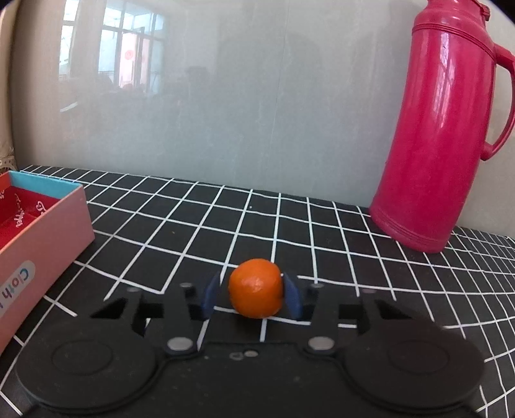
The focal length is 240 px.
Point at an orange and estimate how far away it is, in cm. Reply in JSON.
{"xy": [256, 282], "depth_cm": 14.5}
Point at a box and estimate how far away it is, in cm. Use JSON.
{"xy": [45, 221], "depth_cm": 13.1}
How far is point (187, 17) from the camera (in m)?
0.253
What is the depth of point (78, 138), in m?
0.366
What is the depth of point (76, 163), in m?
0.393
